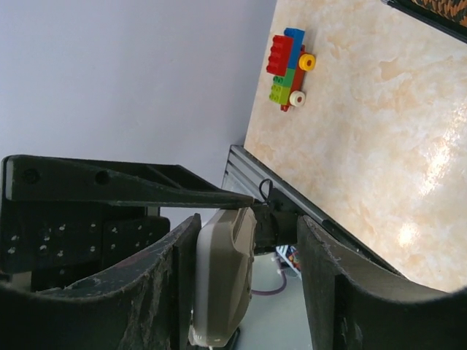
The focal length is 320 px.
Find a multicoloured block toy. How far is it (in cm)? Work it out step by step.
Location: (290, 61)
Edge pixels: (280, 106), (298, 29)
Size in pixels = √((298 - 280)² + (106 - 29)²) = 79 px
Actual size ≈ 13.2 cm
Distance = focal length × actual size / size in pixels = 320 × 13.2 / 79 = 53.5 cm
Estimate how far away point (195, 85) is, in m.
0.700
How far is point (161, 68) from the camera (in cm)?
64.8
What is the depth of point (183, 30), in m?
0.638
